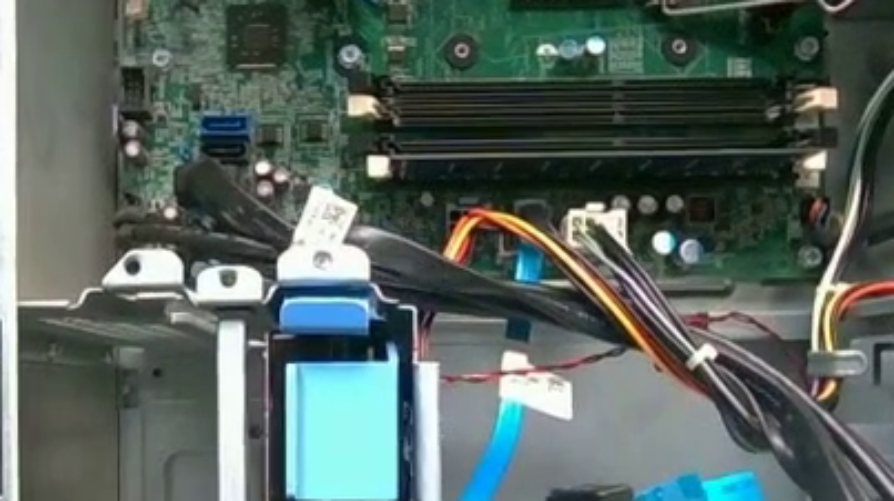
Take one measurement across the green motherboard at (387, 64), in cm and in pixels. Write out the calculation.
Actual span ≈ 24.2 cm
Opposite edges: (123, 64), (824, 64)
Span in pixels = 824 - 123 = 701 px
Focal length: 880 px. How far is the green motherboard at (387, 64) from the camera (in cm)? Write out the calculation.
Distance from the camera = focal length × actual span / span in pixels = 880 × 24.2 / 701 = 30.4 cm
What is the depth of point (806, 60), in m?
0.30
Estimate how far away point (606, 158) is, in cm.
27.2
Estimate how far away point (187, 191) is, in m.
0.27
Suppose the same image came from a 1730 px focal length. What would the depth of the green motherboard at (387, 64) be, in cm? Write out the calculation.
Distance from the camera = focal length × actual span / span in pixels = 1730 × 24.2 / 701 = 59.7 cm
